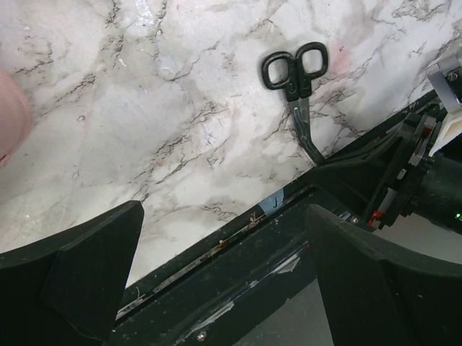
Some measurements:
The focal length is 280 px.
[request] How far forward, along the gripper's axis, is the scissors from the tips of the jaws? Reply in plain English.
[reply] Close to 6.4 inches.
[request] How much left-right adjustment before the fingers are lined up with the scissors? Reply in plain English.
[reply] Looks like 2.7 inches right.
